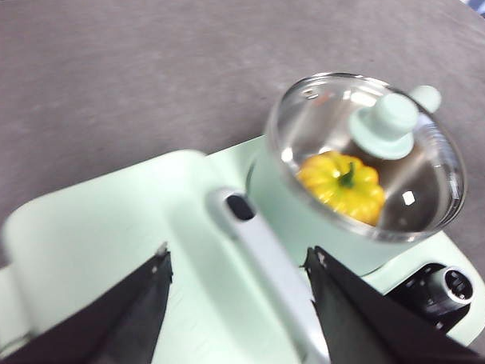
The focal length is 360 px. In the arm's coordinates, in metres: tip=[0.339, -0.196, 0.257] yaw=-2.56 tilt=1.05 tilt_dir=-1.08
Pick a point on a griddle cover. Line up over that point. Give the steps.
Griddle cover: pixel (100, 244)
Spot straight below the gripper: (206, 358)
Offset right in the image ~ -0.080 m
Offset up in the image ~ 0.068 m
Image right, in the arm's axes = (cos(yaw), sin(yaw)) = (cos(-2.56), sin(-2.56)) = (-0.836, -0.549)
Image up, in the arm's axes = (-sin(yaw), cos(yaw)) = (0.549, -0.836)
Move = offset right * image right + offset up * image up = -0.080 * (-0.836, -0.549) + 0.068 * (0.549, -0.836) = (0.104, -0.013) m
New position = tip + move = (0.339, -0.196) + (0.104, -0.013) = (0.443, -0.209) m
Length of the move = sqrt(0.104**2 + (-0.013)**2) = 0.105 m
Already lined up (within 0.02 m)? 0.105 >= 0.02, so no
